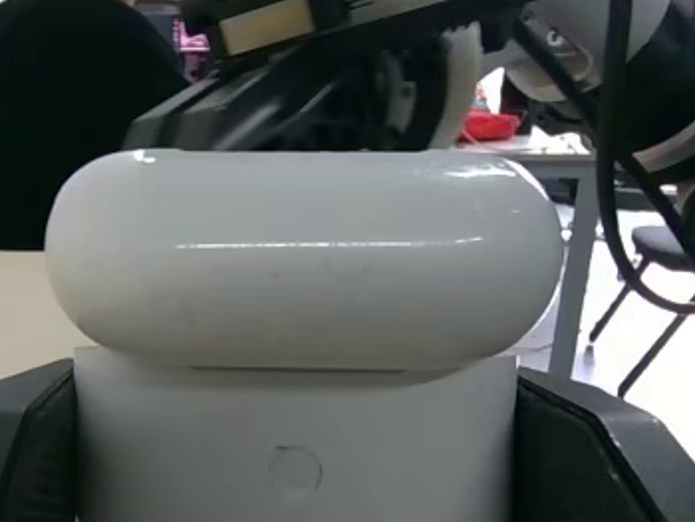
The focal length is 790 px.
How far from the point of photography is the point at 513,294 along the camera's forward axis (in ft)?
0.261

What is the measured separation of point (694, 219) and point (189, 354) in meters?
0.299

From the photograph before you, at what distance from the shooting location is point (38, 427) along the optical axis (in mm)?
75

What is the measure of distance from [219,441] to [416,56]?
0.401 feet

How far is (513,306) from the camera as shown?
80mm

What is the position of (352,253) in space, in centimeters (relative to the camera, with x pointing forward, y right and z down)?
(7.8, 0.0, -0.1)

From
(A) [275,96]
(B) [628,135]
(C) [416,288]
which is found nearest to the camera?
(C) [416,288]

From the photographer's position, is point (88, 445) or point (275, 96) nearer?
point (88, 445)

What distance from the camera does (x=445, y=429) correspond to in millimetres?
85

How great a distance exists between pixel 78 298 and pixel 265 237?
0.067 feet

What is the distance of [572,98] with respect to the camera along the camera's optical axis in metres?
0.261

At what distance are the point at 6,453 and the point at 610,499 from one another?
0.055 m

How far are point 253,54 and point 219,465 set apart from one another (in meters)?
0.110

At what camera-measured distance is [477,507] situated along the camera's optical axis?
8.7cm

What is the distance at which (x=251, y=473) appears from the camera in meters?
0.083

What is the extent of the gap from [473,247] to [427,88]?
4.57 inches

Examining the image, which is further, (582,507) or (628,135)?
(628,135)

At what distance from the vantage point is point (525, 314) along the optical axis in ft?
0.266

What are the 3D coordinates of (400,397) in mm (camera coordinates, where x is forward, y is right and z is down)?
(84, 5, 15)

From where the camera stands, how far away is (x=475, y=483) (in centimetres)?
8.7

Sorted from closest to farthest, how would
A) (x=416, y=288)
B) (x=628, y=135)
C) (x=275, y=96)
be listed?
1. (x=416, y=288)
2. (x=275, y=96)
3. (x=628, y=135)

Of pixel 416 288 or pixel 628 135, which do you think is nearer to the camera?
pixel 416 288

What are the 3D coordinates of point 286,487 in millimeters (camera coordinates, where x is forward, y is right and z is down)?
(83, -7, 25)
